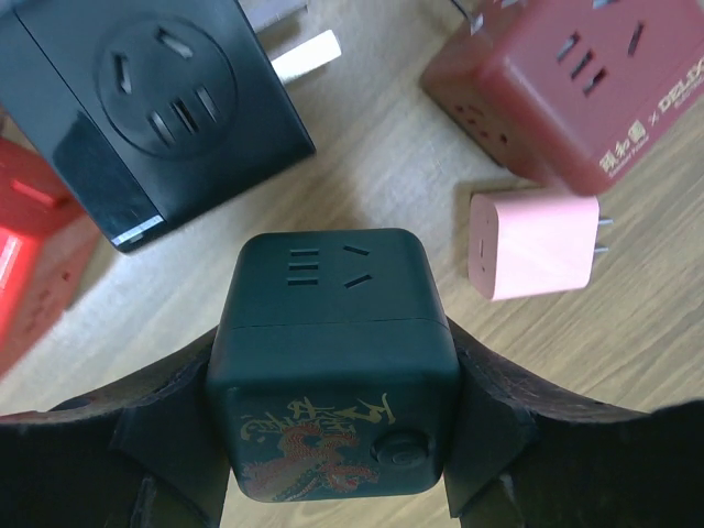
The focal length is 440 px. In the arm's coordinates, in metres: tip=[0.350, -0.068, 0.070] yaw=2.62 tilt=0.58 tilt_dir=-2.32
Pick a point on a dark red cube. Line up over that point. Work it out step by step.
Dark red cube: at (572, 77)
Spot straight below the gripper: (339, 323)
Error right in the picture ≈ 0.065 m
Error up in the picture ≈ 0.077 m
Picture right, in the arm's axes = (cos(yaw), sin(yaw)) = (cos(2.62), sin(2.62)) = (-0.867, 0.498)
Picture up, in the arm's axes = (-sin(yaw), cos(yaw)) = (-0.498, -0.867)
Move = error right * picture right + error up * picture up = 0.065 * (-0.867, 0.498) + 0.077 * (-0.498, -0.867) = (-0.095, -0.034) m
Goal = tip + move = (0.350, -0.068) + (-0.095, -0.034) = (0.255, -0.102) m
Length of the move = sqrt((-0.095)^2 + (-0.034)^2) = 0.101 m
Lined up before the move (within 0.02 m)? 0.101 >= 0.02, so no
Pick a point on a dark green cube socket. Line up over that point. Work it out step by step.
Dark green cube socket: at (330, 363)
Spot straight below the gripper: (339, 323)
Error right in the picture ≈ -0.008 m
Error up in the picture ≈ 0.017 m, after correcting for the viewing angle (in raw pixels, the point is below the landing spot)
Picture right, in the arm's axes = (cos(yaw), sin(yaw)) = (cos(2.62), sin(2.62)) = (-0.867, 0.498)
Picture up, in the arm's axes = (-sin(yaw), cos(yaw)) = (-0.498, -0.867)
Move = error right * picture right + error up * picture up = -0.008 * (-0.867, 0.498) + 0.017 * (-0.498, -0.867) = (-0.002, -0.019) m
Goal = tip + move = (0.350, -0.068) + (-0.002, -0.019) = (0.348, -0.087) m
Length of the move = sqrt((-0.002)^2 + (-0.019)^2) = 0.019 m
Lined up before the move (within 0.02 m)? 0.019 < 0.02, so yes
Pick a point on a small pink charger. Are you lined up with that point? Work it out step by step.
Small pink charger: at (536, 244)
Spot straight below the gripper: (339, 323)
Error right in the picture ≈ 0.080 m
Error up in the picture ≈ 0.019 m
Picture right, in the arm's axes = (cos(yaw), sin(yaw)) = (cos(2.62), sin(2.62)) = (-0.867, 0.498)
Picture up, in the arm's axes = (-sin(yaw), cos(yaw)) = (-0.498, -0.867)
Move = error right * picture right + error up * picture up = 0.080 * (-0.867, 0.498) + 0.019 * (-0.498, -0.867) = (-0.079, 0.023) m
Goal = tip + move = (0.350, -0.068) + (-0.079, 0.023) = (0.271, -0.045) m
Length of the move = sqrt((-0.079)^2 + 0.023^2) = 0.082 m
Lined up (within 0.02 m)? 0.082 >= 0.02, so no
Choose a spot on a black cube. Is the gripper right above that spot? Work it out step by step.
Black cube: at (154, 110)
Spot straight below the gripper: (339, 323)
Error right in the picture ≈ -0.044 m
Error up in the picture ≈ 0.069 m
Picture right, in the arm's axes = (cos(yaw), sin(yaw)) = (cos(2.62), sin(2.62)) = (-0.867, 0.498)
Picture up, in the arm's axes = (-sin(yaw), cos(yaw)) = (-0.498, -0.867)
Move = error right * picture right + error up * picture up = -0.044 * (-0.867, 0.498) + 0.069 * (-0.498, -0.867) = (0.004, -0.082) m
Goal = tip + move = (0.350, -0.068) + (0.004, -0.082) = (0.354, -0.150) m
Length of the move = sqrt(0.004^2 + (-0.082)^2) = 0.082 m
Lined up (within 0.02 m)? 0.082 >= 0.02, so no
